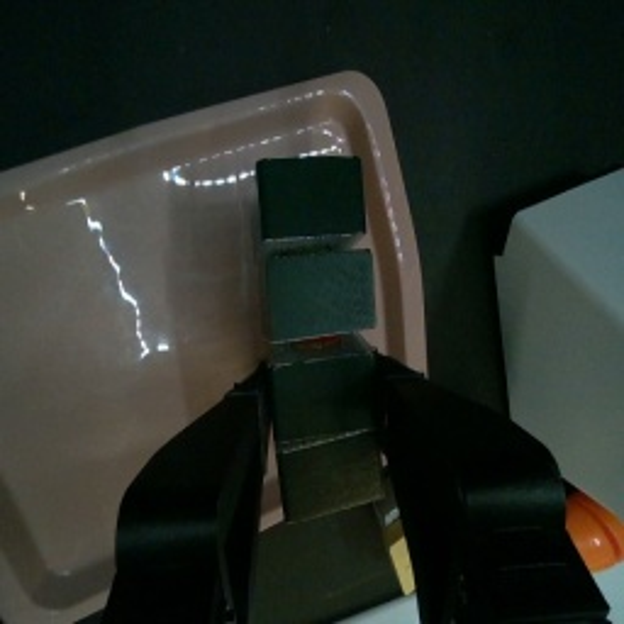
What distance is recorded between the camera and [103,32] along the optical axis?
0.520 ft

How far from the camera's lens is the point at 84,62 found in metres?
0.159

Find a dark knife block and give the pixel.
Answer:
(318, 293)

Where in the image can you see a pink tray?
[123,269]

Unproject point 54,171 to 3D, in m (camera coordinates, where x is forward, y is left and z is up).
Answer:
(0.153, 0.104, 0.043)

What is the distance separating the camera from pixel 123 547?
0.069 meters

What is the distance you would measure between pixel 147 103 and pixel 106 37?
2.5 cm

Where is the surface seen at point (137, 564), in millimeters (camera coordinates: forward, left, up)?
(69, 32, -34)

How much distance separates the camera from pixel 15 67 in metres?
0.154

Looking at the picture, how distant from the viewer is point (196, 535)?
6.9 centimetres

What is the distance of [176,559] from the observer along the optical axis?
0.069 metres

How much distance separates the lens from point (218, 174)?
17.5cm

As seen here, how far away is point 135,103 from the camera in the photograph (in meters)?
0.164
